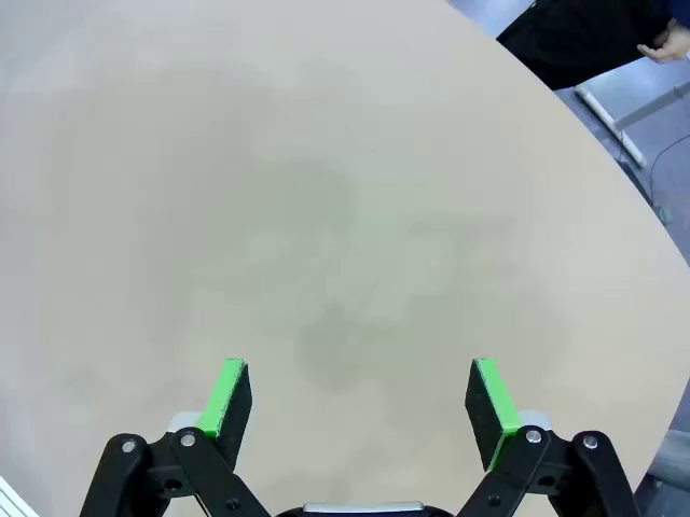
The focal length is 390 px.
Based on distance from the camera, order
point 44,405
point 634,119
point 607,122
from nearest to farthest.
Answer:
1. point 44,405
2. point 634,119
3. point 607,122

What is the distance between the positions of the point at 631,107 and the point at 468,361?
82.65 inches

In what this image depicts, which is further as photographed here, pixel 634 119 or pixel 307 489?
pixel 634 119

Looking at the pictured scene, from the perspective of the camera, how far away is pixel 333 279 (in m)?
0.264

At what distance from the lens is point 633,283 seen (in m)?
0.315

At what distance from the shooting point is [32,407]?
0.212 meters

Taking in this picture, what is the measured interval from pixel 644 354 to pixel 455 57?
0.347 m

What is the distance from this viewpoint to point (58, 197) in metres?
0.235

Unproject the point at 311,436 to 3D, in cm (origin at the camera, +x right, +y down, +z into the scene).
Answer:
(-2.5, 11.6, 24.9)

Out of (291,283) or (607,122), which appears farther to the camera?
(607,122)

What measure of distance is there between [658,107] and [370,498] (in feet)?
5.921

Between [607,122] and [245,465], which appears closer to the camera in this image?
[245,465]

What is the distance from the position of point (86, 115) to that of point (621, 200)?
49.6 centimetres

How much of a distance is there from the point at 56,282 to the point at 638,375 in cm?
52.2

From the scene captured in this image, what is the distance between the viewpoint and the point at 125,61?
0.255m

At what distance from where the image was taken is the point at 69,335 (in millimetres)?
226

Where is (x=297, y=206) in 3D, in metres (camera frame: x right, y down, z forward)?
(-0.034, -0.042, 0.266)

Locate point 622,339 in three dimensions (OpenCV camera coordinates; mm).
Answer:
(265, 71, 305)

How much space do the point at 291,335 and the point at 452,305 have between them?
117mm

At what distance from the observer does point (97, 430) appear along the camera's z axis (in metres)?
0.222

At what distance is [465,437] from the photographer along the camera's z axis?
0.267m

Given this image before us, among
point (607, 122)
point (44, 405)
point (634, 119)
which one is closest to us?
point (44, 405)

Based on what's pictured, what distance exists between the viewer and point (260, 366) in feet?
0.816
